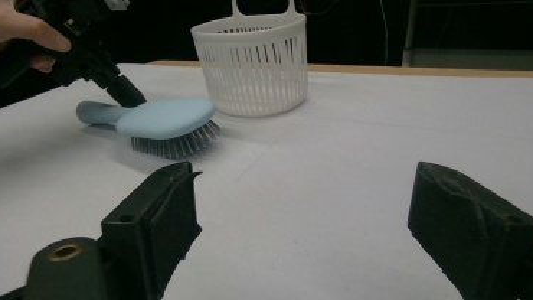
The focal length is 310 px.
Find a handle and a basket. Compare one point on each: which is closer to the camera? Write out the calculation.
Handle: pixel (97, 113), depth ≈ 38.1 cm
Basket: pixel (249, 46), depth ≈ 30.9 cm
Comparison: 30.9 < 38.1
Closer: basket
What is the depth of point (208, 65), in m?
0.350
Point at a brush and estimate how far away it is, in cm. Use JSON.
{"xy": [170, 127], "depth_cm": 27.7}
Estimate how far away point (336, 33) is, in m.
1.644
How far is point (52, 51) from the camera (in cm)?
30.9
